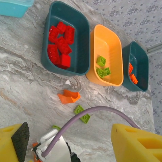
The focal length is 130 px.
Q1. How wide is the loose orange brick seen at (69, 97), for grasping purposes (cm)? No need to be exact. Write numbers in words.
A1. Six centimetres

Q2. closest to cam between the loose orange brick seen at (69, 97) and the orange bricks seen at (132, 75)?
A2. The loose orange brick

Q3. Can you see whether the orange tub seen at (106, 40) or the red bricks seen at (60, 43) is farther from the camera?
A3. The orange tub

